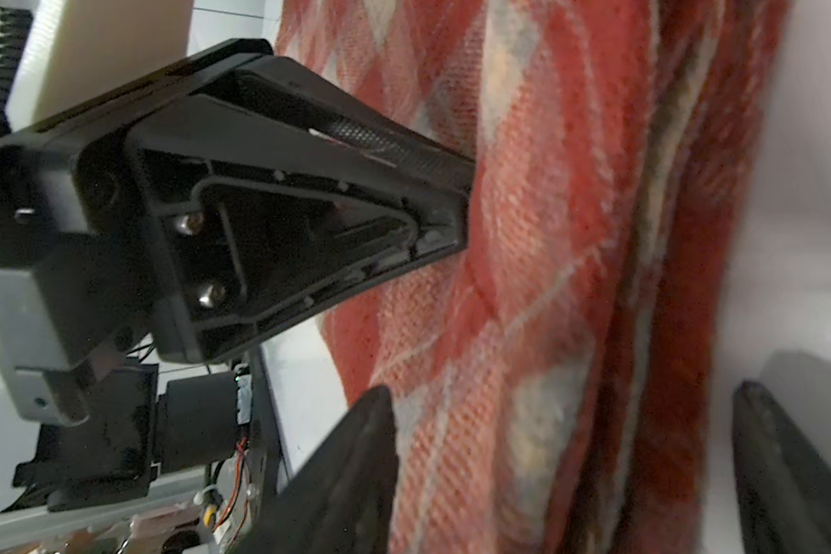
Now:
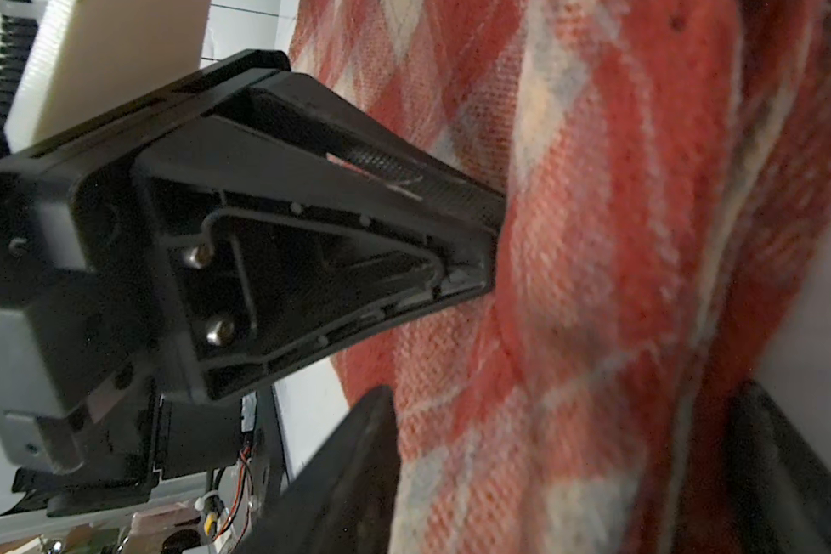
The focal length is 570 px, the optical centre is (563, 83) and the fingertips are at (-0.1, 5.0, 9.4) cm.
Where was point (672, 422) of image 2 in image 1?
[622, 325]
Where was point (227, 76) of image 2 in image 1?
[213, 60]
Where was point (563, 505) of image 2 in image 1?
[527, 397]
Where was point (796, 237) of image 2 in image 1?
[722, 166]
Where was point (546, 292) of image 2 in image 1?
[514, 228]
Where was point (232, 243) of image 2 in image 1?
[221, 211]
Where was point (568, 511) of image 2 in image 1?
[530, 400]
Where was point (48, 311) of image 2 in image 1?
[52, 271]
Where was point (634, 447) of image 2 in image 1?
[583, 337]
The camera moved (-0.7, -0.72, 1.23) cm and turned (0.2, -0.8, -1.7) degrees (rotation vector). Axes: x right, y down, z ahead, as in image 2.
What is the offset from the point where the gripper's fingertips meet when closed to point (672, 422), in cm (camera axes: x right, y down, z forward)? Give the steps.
In image 1: (622, 325)
Lens distortion: small
With the camera's turn undone = (622, 325) rotated by (-0.2, 0.8, 1.7) degrees = (623, 329)
Parallax in y = 329 − 422 = -93 px
Pixels from centre = 329 − 83 = 246 px
Depth = (focal length × move down − pixels from centre × move ahead) ÷ parallax = (570 × (-0.72) − 246 × 1.23) ÷ (-93) = (-410.4 − 302.58) ÷ (-93) = -712.98 ÷ (-93) = 7.7 cm
Right of the camera ≈ 1.5 cm
Down from the camera ≈ 4.3 cm
Offset = (right, down, depth) − fingertips = (1.5, 4.3, 7.7) − (-0.1, 5.0, 9.4) = (1.6, -0.7, -1.7) cm
Is that point where the fingertips would close? maybe
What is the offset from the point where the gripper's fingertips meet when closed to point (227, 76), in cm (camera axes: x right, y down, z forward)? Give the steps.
In image 1: (213, 60)
Lens distortion: small, but non-square pixels can throw off triangulation
Estimated depth ≈ 16.9 cm
Right of the camera = (x − centre x) × depth ÷ focal length = (227 − 563) × 16.9 ÷ 570 = -10.0 cm
Down from the camera = (y − centre y) × depth ÷ focal length = (76 − 83) × 16.9 ÷ 570 = -0.2 cm
Offset = (right, down, depth) − fingertips = (-10.0, -0.2, 16.9) − (-0.1, 5.0, 9.4) = (-9.9, -5.2, 7.5) cm
Is that point where the fingertips would close? no
